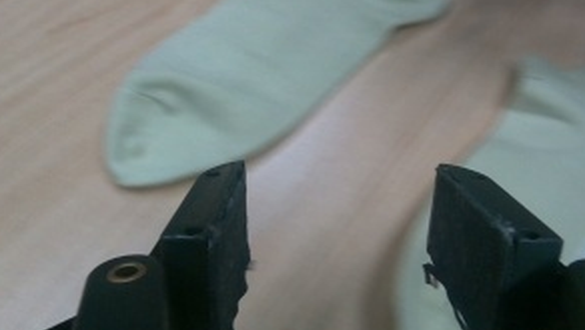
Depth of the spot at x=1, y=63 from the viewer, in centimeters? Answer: 20.6
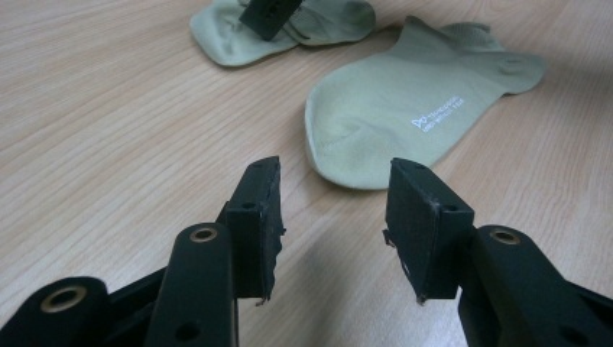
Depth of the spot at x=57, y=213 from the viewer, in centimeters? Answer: 13.0
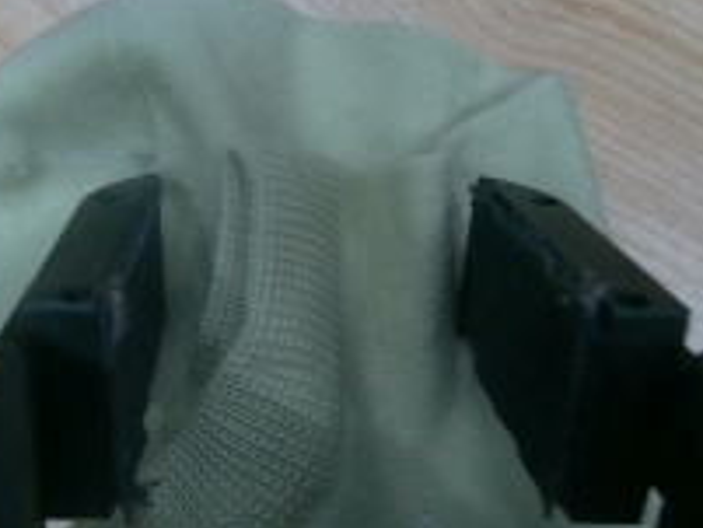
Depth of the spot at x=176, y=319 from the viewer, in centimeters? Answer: 9.1
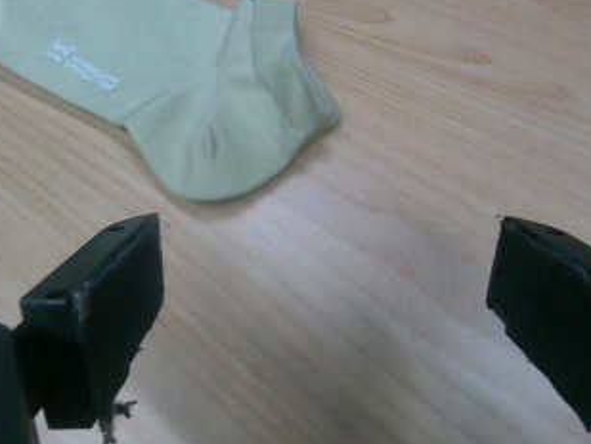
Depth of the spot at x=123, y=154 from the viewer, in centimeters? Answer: 16.4
